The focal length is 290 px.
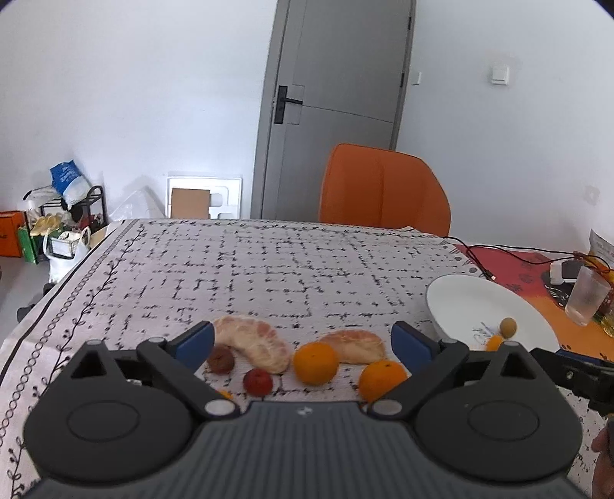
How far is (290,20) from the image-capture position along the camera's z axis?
123.8cm

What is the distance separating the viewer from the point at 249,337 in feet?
0.834

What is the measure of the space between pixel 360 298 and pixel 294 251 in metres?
0.136

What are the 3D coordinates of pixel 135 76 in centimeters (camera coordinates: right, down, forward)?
(-100.4, -106.4, 121.9)

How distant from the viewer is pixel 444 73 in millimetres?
1147

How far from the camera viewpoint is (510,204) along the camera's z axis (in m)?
0.860

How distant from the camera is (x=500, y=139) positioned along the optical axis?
0.875m

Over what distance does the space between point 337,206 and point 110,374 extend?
0.717m

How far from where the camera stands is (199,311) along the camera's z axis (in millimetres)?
286

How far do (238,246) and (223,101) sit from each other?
53.62 inches

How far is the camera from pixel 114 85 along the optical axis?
1205mm

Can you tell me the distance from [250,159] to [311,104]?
48.8 cm

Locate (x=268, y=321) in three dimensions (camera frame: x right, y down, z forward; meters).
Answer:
(-0.038, 0.069, 0.296)

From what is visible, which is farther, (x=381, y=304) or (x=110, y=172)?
(x=110, y=172)

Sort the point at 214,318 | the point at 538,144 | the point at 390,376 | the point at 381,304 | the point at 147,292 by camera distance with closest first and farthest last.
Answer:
the point at 390,376, the point at 214,318, the point at 147,292, the point at 381,304, the point at 538,144

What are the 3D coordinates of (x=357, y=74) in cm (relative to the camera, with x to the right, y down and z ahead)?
(32.3, -110.6, 146.2)

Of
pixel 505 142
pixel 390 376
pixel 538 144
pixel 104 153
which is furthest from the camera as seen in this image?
pixel 104 153

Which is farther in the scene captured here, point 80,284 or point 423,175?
point 423,175

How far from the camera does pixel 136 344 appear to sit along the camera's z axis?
22.9 cm

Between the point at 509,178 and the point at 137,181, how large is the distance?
1944 mm

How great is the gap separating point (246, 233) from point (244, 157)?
1.262m

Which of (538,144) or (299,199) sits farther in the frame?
(299,199)

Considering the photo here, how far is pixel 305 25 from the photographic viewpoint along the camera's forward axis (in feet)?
4.153
